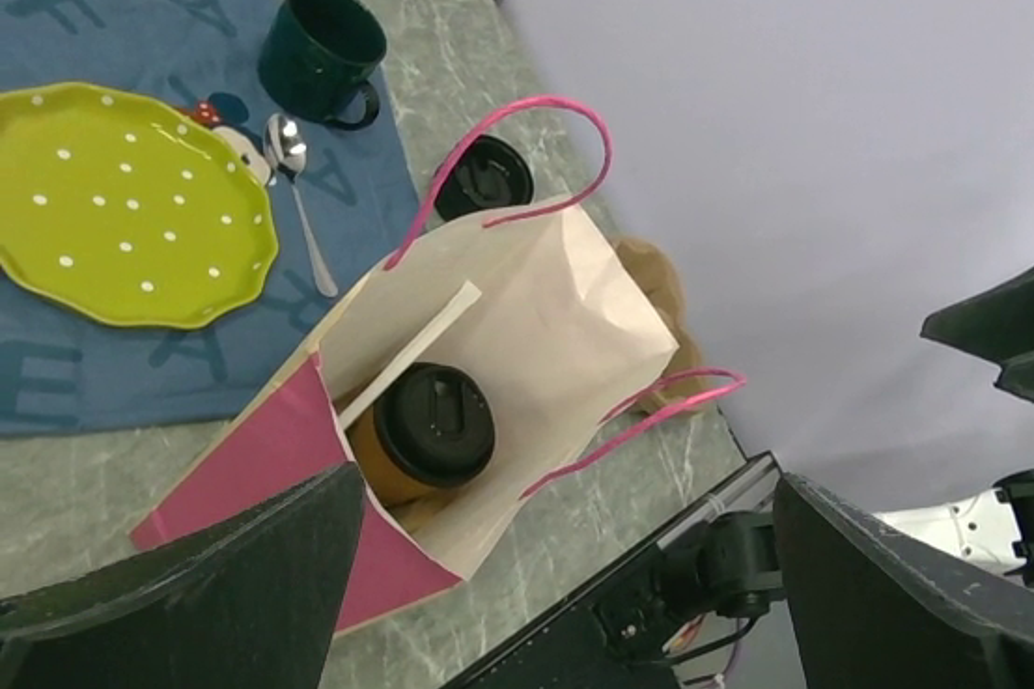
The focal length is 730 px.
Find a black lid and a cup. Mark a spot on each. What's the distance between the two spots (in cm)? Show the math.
Black lid: at (433, 419), depth ≈ 48.0 cm
Cup: at (325, 42), depth ≈ 66.4 cm
Difference across the image ≈ 36.8 cm
Depth difference = 66.4 − 48.0 = 18.4 cm
Total distance = √(difference across the image² + depth difference²) = √(36.8² + 18.4²) = 41.1 cm
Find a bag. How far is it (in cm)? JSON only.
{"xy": [516, 297], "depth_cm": 47.5}
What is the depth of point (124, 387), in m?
0.474
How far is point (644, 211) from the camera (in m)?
0.956
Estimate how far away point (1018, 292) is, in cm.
41.8
